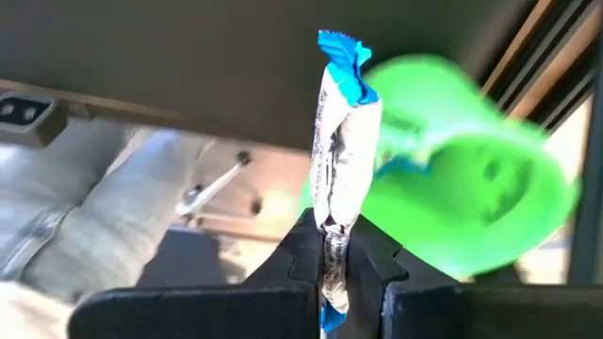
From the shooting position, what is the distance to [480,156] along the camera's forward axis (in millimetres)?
255

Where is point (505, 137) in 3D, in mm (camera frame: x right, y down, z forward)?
(107, -17, 163)

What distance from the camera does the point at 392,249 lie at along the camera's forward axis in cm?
7.3

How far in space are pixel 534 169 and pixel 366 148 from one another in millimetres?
177

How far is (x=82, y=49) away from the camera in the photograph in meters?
0.267

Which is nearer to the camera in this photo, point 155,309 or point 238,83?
point 155,309

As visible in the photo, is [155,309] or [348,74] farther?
[348,74]

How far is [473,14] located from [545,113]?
0.127 meters

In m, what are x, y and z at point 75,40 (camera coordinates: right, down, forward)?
(-0.200, -0.112, 0.261)

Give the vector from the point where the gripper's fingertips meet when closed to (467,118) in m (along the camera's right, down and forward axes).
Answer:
(0.079, -0.047, 0.061)

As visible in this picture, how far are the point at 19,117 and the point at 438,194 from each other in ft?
1.283

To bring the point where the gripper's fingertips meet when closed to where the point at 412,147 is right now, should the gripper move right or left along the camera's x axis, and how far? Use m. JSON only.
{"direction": "right", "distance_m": 0.042}

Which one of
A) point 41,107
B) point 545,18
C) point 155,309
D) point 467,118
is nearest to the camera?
point 155,309

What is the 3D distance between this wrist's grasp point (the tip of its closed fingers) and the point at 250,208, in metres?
1.626

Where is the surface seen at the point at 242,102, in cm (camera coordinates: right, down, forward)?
(-6.4, -6.6, 30.1)

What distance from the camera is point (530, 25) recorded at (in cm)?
23.9

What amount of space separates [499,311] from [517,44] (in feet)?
0.949

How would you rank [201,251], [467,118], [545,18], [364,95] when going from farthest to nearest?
1. [201,251]
2. [545,18]
3. [467,118]
4. [364,95]

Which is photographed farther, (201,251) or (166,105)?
(201,251)

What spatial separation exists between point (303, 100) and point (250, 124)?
64 mm

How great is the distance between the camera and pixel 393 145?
6.25 inches

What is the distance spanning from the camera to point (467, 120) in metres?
0.165

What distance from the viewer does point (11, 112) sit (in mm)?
274

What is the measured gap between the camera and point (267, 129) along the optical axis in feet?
1.063

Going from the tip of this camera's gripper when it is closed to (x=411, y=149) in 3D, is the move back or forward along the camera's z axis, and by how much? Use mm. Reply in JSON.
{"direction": "forward", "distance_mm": 44}

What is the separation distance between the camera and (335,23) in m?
0.244

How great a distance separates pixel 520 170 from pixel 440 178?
0.080 meters
